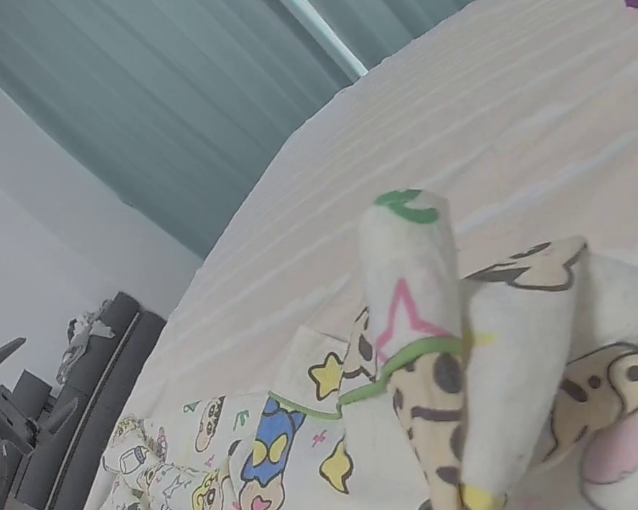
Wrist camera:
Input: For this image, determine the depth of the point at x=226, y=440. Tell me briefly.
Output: Roughly 24 centimetres.
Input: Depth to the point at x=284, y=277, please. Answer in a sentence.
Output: The point at x=284, y=277 sits about 37 centimetres away.
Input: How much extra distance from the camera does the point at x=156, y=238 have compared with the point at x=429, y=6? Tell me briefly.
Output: Something like 112 centimetres.
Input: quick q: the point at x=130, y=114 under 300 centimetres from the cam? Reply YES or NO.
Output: YES
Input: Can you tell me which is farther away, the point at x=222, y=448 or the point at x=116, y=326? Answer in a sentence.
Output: It would be the point at x=116, y=326.
